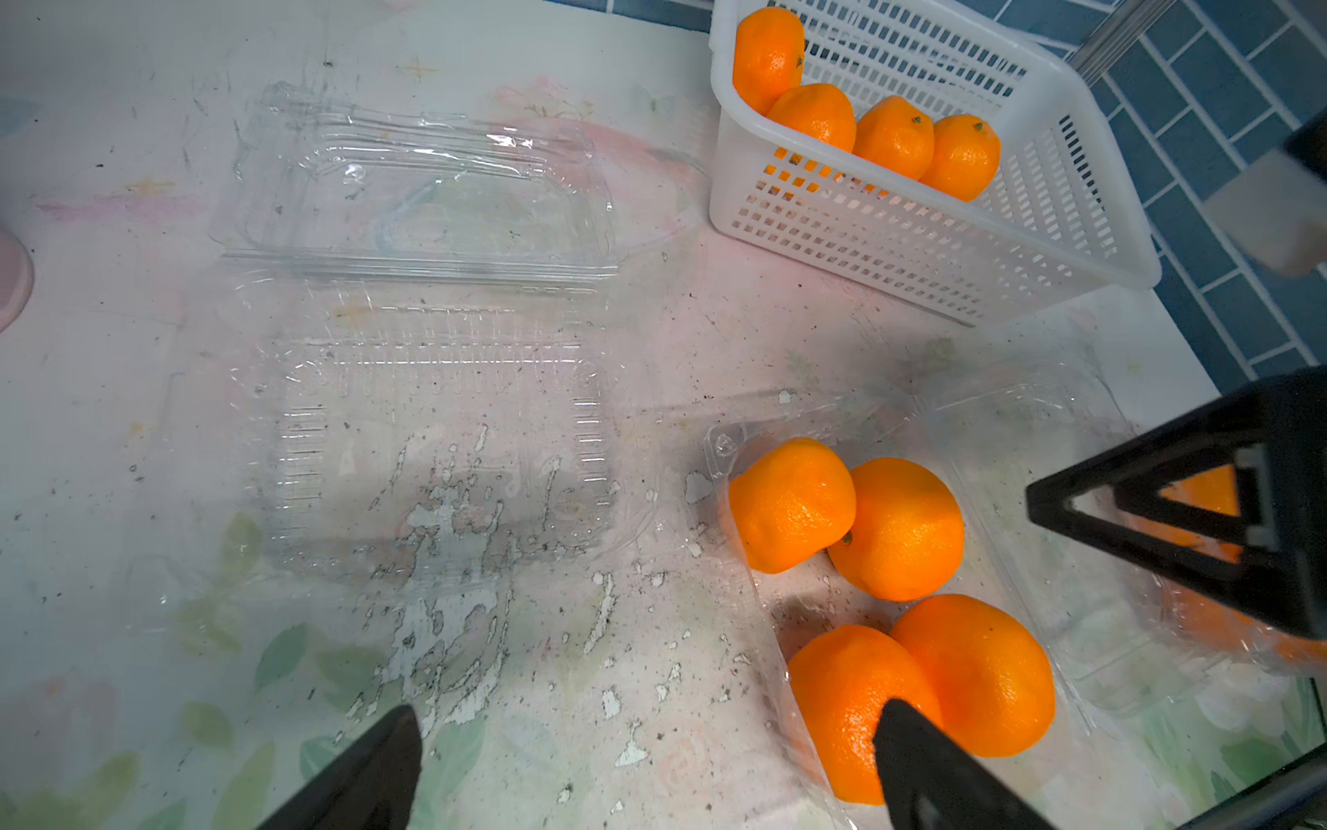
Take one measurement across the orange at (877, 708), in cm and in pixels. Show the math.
Real size ~ 6.5 cm
Edge pixels: (811, 736), (930, 686)
Size in the image = sqrt((930 - 811)**2 + (736 - 686)**2) = 129 px
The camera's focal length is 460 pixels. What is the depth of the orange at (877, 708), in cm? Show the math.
Distance from the camera = focal length * real size / size in the image = 460 * 6.5 / 129 = 23.2 cm
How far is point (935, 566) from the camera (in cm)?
24.7
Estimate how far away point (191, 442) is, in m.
0.232
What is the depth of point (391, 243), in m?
0.299
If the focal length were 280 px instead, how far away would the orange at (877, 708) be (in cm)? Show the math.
Distance from the camera = focal length * real size / size in the image = 280 * 6.5 / 129 = 14.1 cm
